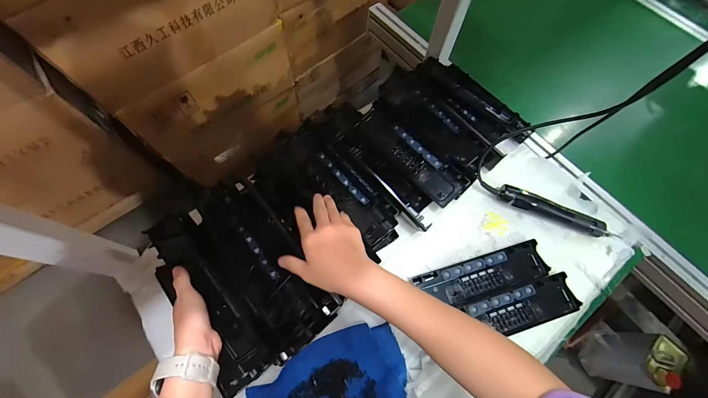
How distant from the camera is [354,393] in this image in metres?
0.468

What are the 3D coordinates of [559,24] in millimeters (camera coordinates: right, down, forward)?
(757, -642, 1097)

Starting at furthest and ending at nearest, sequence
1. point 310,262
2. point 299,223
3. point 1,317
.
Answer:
point 1,317, point 299,223, point 310,262

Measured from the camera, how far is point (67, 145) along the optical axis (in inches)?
37.04

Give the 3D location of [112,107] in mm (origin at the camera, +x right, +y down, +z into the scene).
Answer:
(-636, -242, 787)

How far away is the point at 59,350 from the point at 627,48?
2.328 m

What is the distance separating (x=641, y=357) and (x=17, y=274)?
2.273 metres

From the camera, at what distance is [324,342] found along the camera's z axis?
0.491 meters

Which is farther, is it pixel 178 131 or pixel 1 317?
pixel 1 317

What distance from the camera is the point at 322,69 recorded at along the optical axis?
1309 millimetres

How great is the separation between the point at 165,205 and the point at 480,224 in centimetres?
147.0

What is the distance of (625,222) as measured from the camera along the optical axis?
0.582 metres

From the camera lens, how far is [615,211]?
592 mm

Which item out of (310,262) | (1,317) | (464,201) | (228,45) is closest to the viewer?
(310,262)

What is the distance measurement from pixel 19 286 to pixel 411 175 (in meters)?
1.698

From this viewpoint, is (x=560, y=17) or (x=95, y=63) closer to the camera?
(x=95, y=63)

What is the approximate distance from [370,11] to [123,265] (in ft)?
2.697

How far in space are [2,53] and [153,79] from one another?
0.322 meters

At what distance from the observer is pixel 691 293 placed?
0.546m

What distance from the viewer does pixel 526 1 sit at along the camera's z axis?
3.950ft

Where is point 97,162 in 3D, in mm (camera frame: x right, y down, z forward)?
(-991, -141, 1154)

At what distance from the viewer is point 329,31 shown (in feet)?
3.809

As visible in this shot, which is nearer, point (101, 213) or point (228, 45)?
point (228, 45)
